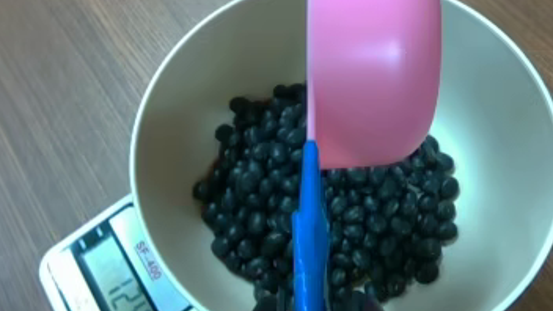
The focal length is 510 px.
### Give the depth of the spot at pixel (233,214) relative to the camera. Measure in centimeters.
~23.5 cm

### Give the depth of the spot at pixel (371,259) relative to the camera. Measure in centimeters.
~22.8 cm

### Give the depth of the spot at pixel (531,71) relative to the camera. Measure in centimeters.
~19.7 cm

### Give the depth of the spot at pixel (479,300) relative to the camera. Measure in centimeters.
~18.2 cm

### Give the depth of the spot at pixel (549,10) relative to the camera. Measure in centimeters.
~33.5 cm

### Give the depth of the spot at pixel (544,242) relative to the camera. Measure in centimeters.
~17.2 cm

